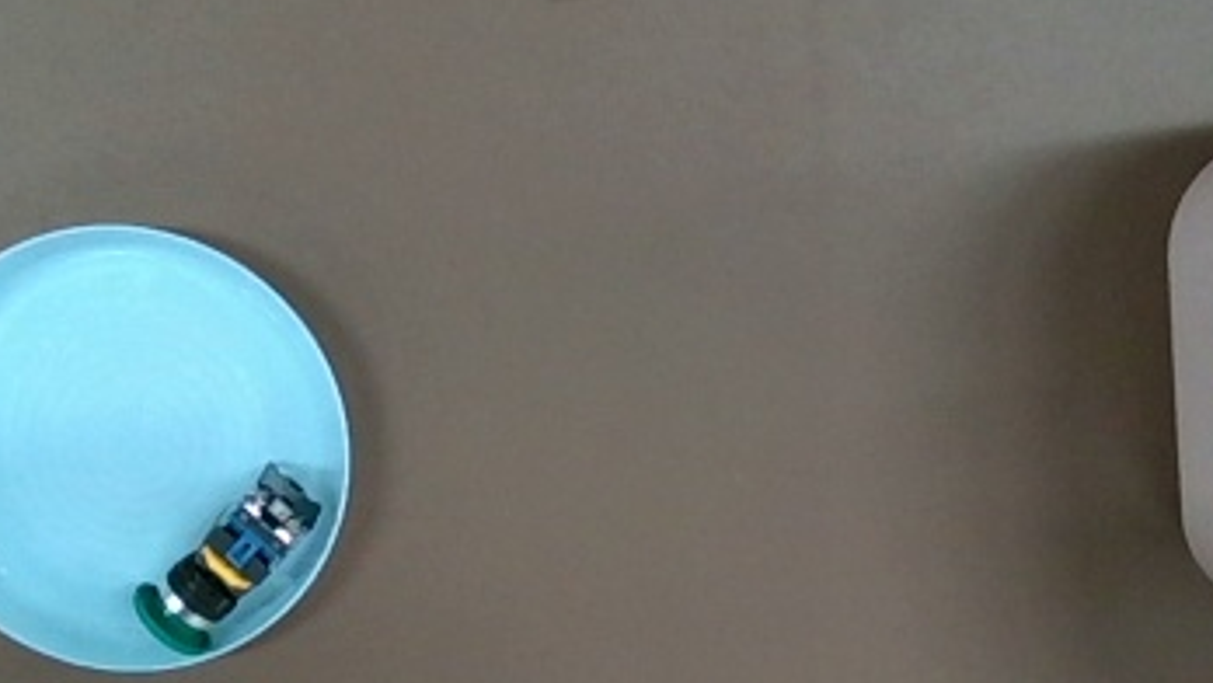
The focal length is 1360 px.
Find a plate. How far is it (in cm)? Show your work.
Location: (102, 388)
Opposite edges: (121, 228), (121, 670)
Size in pixels = 670 - 228 = 442 px
Real size ~ 18.3 cm
Depth = focal length * real size / size in pixels = 1360 * 18.3 / 442 = 56.3 cm
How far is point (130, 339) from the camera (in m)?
0.555
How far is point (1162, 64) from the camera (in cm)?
53.9
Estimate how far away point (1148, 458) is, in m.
0.566
